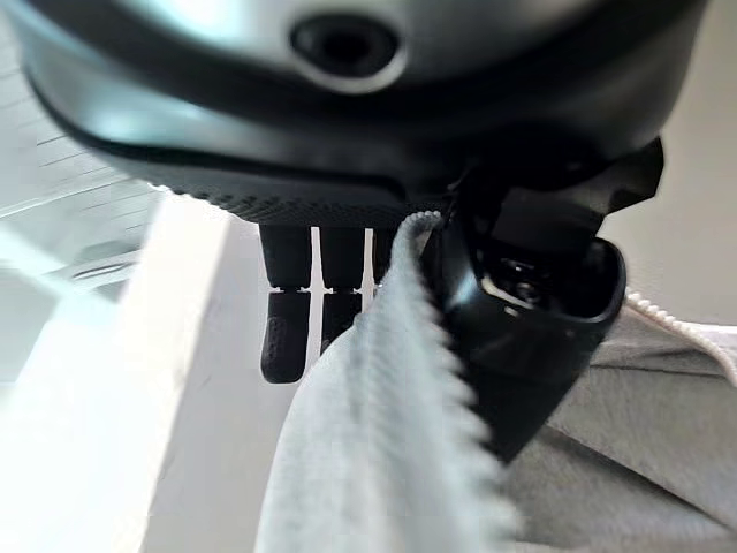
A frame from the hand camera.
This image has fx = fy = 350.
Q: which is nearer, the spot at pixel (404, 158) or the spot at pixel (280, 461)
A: spot at pixel (404, 158)
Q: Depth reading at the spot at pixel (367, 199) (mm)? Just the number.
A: 73
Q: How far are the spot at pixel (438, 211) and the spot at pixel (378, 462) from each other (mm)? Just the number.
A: 51
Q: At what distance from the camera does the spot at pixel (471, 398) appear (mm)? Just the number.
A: 61
